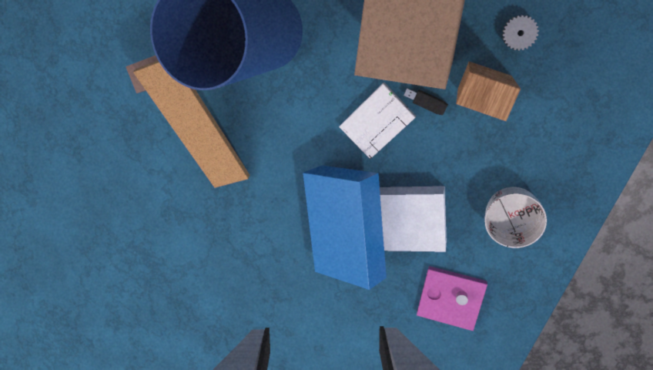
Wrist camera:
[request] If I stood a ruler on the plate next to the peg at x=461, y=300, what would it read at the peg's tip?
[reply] 0.9cm
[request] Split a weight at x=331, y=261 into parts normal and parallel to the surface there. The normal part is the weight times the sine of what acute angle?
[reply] 63°
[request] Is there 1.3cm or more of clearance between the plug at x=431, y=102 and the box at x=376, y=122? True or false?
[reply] False
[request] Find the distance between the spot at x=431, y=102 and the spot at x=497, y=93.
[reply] 10.6cm
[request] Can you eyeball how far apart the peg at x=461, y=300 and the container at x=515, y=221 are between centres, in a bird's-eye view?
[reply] 12.0cm
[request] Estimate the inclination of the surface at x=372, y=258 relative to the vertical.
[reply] 27°
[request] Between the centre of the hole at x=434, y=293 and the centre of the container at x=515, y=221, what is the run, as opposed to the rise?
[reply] 13.7cm
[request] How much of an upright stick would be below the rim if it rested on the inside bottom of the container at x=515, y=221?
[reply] 2.9cm
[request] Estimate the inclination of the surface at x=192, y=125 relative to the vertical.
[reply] 67°
